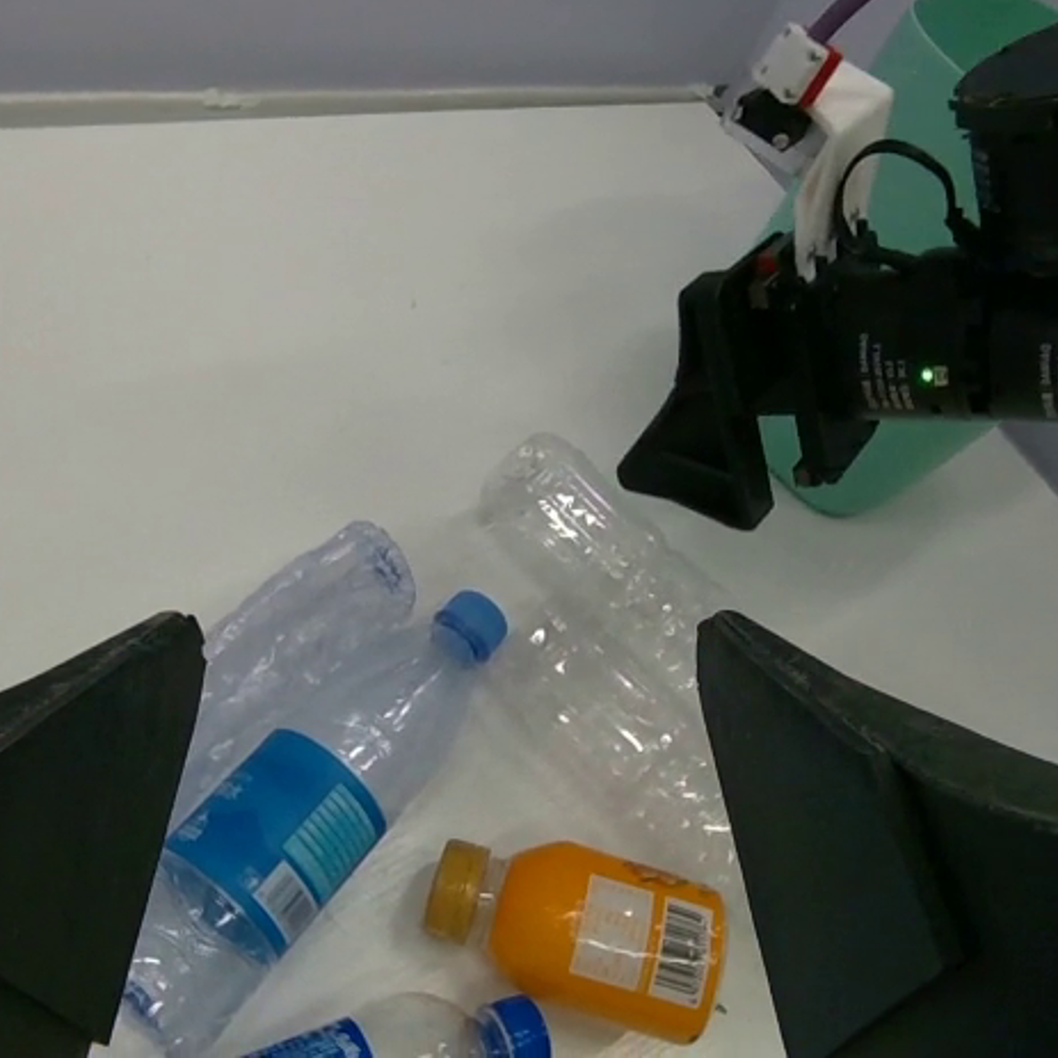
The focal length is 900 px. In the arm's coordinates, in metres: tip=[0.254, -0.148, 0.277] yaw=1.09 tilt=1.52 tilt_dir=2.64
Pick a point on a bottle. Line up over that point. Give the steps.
Bottle: at (597, 933)
Where the gripper would land: (273, 907)
Offset right in the picture ≈ 0.123 m
Offset up in the picture ≈ -0.002 m
Picture right, in the arm's axes = (cos(yaw), sin(yaw)) = (cos(1.09), sin(1.09)) = (0.462, 0.887)
Picture up, in the arm's axes = (-sin(yaw), cos(yaw)) = (-0.887, 0.462)
Move = offset right × picture right + offset up × picture up = 0.123 × (0.462, 0.887) + (-0.002) × (-0.887, 0.462) = (0.059, 0.108) m
Goal = tip + move = (0.254, -0.148) + (0.059, 0.108) = (0.313, -0.040) m
Distance to move = √(0.059² + 0.108²) = 0.123 m
Lined up already (within 0.02 m)? 0.123 ≥ 0.02, so no
